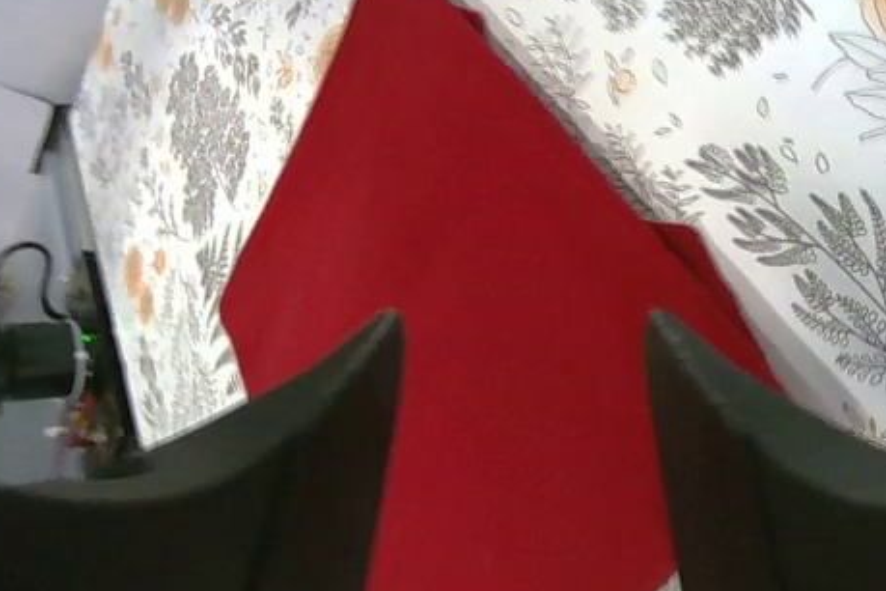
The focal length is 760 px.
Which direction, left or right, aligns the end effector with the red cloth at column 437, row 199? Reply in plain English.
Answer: My answer: left.
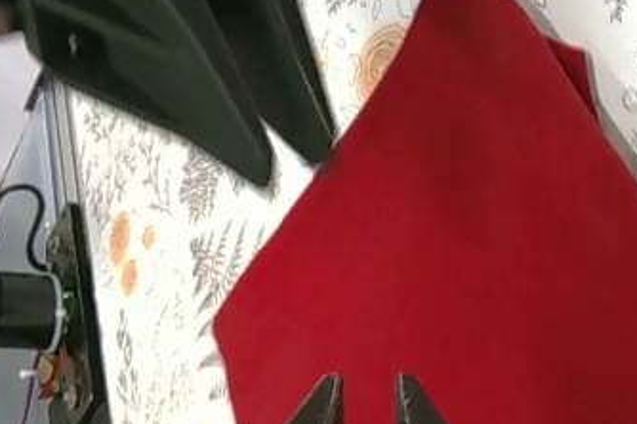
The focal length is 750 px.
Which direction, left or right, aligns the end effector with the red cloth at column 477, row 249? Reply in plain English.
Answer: My answer: right.
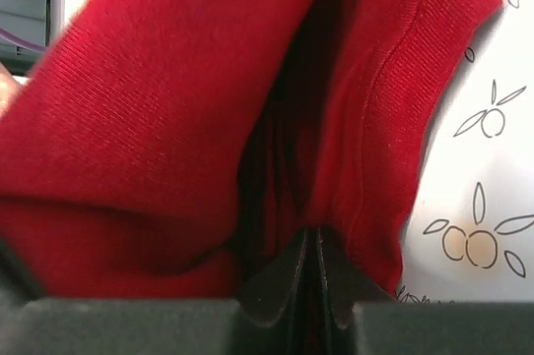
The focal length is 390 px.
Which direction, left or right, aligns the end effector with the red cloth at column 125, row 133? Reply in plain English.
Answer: My answer: left.
